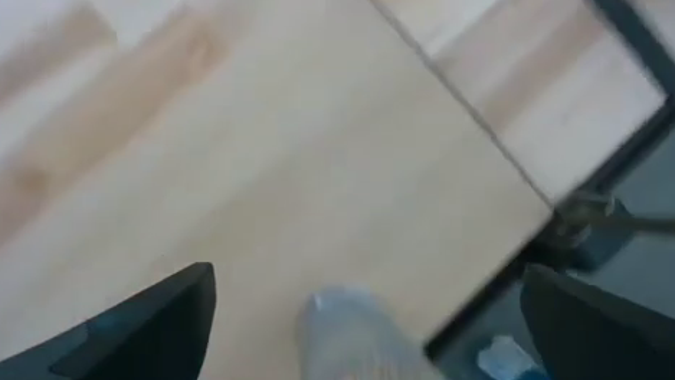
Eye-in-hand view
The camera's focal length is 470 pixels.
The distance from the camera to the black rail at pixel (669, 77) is 15.3cm.
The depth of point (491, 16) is 33.4cm.
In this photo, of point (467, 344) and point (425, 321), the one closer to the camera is point (425, 321).
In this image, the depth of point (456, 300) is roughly 28.0cm.
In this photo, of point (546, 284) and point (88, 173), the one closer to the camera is point (546, 284).
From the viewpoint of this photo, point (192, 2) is 30.5cm away.
